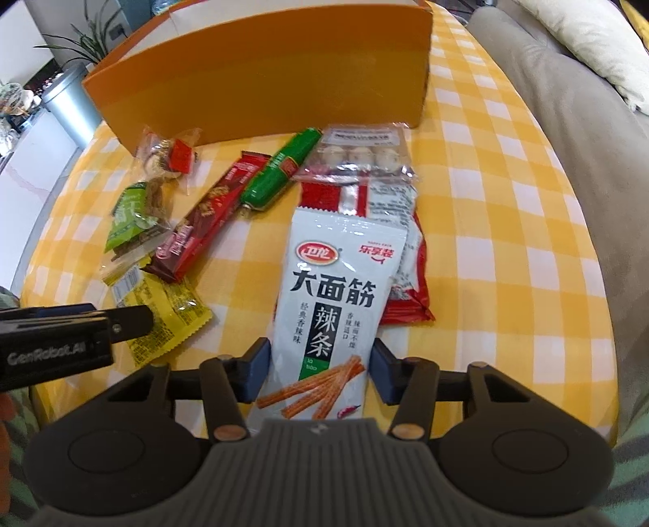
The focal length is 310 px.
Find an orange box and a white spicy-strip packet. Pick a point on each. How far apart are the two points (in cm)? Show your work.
Orange box: at (287, 70), depth ≈ 18.8 cm
White spicy-strip packet: at (336, 280), depth ≈ 13.8 cm
Offset in the image plane ≈ 15.7 cm
Depth offset = 18.8 − 13.8 = 5.0 cm
Straight-line distance = √(offset in the image plane² + depth offset²) = √(15.7² + 5.0²) = 16.5 cm
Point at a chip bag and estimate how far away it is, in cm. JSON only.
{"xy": [181, 313], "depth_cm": 17.5}
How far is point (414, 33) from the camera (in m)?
0.152
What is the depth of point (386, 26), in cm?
15.1
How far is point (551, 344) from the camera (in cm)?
14.8
